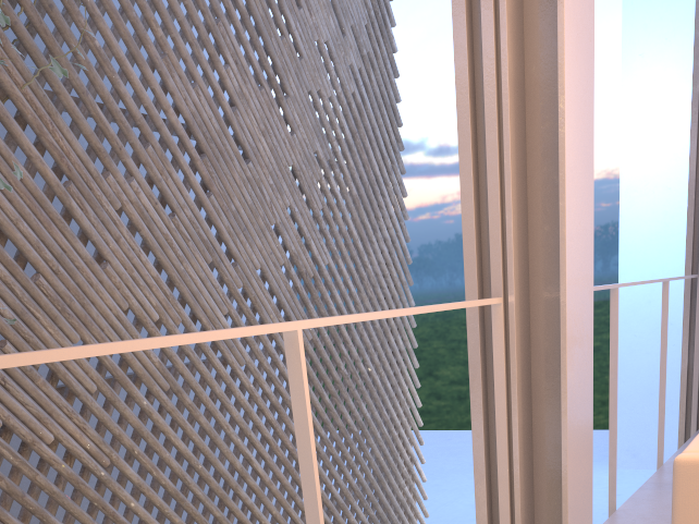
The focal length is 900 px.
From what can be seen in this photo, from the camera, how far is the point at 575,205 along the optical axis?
1421mm

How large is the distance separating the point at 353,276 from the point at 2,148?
228cm

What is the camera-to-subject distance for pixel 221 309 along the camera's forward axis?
11.7 ft

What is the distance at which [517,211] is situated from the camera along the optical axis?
4.72 feet

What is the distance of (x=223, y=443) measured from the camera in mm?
3420

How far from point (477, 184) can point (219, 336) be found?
73 cm

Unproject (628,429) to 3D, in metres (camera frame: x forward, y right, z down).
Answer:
(9.25, 2.85, 1.55)

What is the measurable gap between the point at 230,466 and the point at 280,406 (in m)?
0.39

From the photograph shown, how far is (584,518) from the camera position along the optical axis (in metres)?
1.45

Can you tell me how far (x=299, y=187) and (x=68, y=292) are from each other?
1798mm

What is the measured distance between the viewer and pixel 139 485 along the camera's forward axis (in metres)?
2.93

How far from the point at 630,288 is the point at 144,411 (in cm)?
712

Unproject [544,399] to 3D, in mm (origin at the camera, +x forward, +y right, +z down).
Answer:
(1461, 308, 197)

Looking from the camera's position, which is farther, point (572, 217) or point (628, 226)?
point (628, 226)

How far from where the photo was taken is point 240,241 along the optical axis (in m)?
3.77

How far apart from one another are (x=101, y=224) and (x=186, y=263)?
1.45ft

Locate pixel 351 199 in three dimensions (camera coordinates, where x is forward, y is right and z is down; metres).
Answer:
(4.79, 0.01, -0.26)

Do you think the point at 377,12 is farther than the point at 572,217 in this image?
Yes

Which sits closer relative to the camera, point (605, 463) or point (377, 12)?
point (377, 12)

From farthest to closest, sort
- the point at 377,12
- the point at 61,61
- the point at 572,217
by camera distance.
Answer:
the point at 377,12
the point at 61,61
the point at 572,217

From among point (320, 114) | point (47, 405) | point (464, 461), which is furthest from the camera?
point (464, 461)

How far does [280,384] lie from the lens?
3895 mm

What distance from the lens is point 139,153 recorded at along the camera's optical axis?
128 inches
